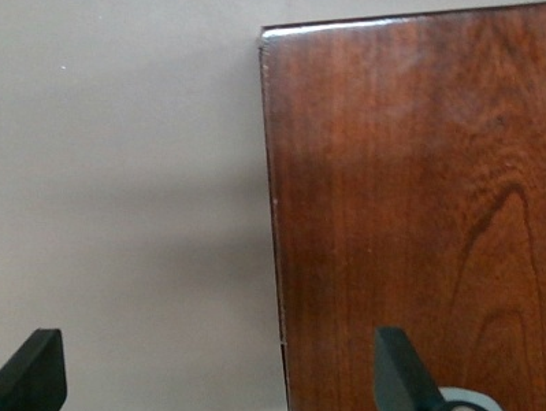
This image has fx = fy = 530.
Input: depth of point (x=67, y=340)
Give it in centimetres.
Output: Roughly 59.4 centimetres.
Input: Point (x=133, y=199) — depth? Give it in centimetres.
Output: Roughly 55.8 centimetres.
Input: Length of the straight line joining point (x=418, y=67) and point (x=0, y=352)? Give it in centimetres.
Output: Roughly 54.3 centimetres.
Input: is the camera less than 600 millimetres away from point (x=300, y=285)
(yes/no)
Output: Yes.
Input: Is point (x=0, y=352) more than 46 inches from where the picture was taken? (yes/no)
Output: No.
